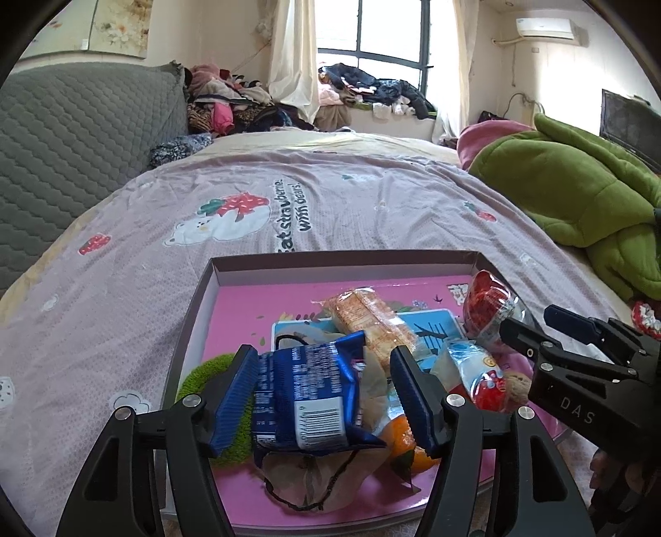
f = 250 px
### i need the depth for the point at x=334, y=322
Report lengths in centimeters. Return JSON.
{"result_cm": 19.7}

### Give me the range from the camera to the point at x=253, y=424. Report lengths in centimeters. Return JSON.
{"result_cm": 10.7}

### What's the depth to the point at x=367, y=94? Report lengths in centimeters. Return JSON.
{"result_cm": 206.5}

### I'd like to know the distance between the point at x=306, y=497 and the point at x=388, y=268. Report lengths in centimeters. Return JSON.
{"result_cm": 21.7}

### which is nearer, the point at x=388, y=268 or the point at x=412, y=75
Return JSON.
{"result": "point at x=388, y=268"}

